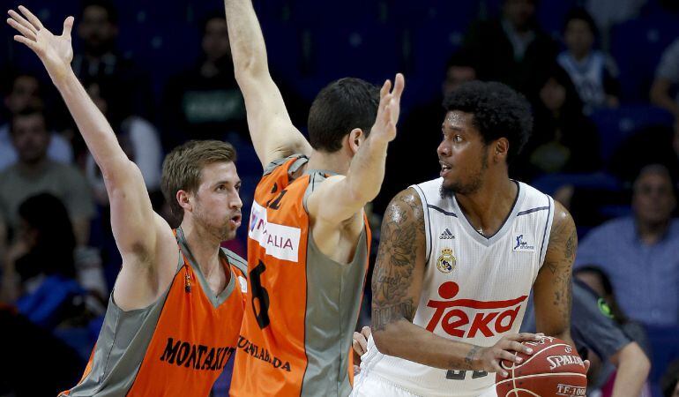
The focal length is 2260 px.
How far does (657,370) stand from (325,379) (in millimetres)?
6255

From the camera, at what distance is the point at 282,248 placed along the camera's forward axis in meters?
9.03

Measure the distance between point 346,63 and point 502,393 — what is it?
1207cm

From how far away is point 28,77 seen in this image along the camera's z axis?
18766 mm

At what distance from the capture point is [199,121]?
1847 centimetres

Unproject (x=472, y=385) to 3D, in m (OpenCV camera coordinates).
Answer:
(0.58, 0.82, 9.89)

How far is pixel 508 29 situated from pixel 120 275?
36.3 feet

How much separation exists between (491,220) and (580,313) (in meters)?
2.31

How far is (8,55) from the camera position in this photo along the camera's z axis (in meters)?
20.9

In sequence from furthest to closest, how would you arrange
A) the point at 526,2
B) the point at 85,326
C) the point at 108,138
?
the point at 526,2 → the point at 85,326 → the point at 108,138

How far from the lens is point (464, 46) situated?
19156 mm

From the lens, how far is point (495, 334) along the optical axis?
9711 millimetres

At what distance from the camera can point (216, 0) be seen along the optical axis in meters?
21.5

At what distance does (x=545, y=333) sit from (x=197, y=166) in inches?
65.8

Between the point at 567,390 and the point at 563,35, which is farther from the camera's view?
the point at 563,35

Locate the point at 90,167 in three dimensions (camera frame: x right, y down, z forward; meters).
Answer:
(-2.03, -0.25, 18.39)

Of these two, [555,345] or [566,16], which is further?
[566,16]

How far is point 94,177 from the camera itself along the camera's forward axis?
60.2 feet

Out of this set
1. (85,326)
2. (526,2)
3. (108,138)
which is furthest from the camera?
(526,2)

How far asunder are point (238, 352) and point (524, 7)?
404 inches

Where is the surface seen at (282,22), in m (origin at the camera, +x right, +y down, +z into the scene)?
(-0.53, -1.63, 20.89)

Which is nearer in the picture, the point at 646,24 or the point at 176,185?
the point at 176,185

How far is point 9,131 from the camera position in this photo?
61.1 ft
